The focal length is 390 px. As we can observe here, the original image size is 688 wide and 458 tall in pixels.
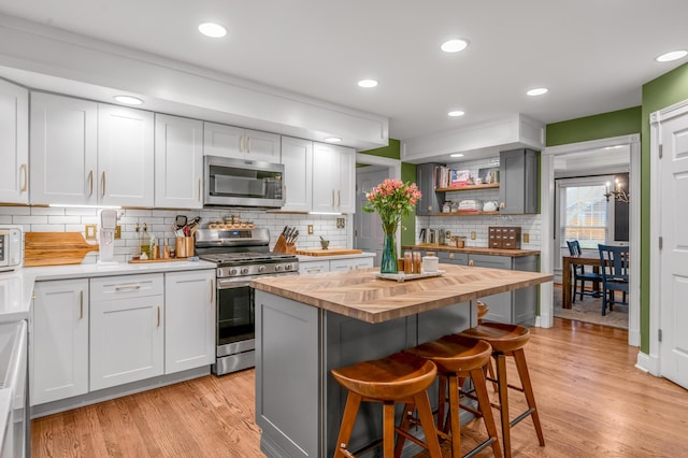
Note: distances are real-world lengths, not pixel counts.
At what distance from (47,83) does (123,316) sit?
5.43ft

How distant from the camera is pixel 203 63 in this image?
9.95ft

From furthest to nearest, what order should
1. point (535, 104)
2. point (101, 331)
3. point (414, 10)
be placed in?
point (535, 104), point (101, 331), point (414, 10)

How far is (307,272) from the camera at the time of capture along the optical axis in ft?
12.9

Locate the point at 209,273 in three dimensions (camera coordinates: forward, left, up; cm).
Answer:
(322, 110, -36)

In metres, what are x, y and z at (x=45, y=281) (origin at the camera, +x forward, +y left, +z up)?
(2.50, 1.89, -0.33)

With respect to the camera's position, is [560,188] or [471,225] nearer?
[471,225]

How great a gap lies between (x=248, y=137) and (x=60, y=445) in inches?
106

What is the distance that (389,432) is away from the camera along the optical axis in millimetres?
1563

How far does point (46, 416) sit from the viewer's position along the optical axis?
2.57 metres

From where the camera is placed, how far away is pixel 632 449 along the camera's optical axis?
2.19 metres

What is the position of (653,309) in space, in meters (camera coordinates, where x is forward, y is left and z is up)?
(3.34, -2.62, -0.68)

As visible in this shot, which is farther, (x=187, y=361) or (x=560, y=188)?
(x=560, y=188)

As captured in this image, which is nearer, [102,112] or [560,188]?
[102,112]

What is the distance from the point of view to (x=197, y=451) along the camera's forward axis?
2.19m

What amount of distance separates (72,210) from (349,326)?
258 cm

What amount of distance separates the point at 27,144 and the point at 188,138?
1113 mm

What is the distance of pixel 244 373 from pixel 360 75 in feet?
8.80

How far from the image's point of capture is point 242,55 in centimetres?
289

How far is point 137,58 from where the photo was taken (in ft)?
9.21

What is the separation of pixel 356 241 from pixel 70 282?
14.6 feet

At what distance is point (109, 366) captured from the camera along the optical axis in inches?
109

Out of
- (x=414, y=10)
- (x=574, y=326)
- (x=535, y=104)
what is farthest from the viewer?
(x=574, y=326)
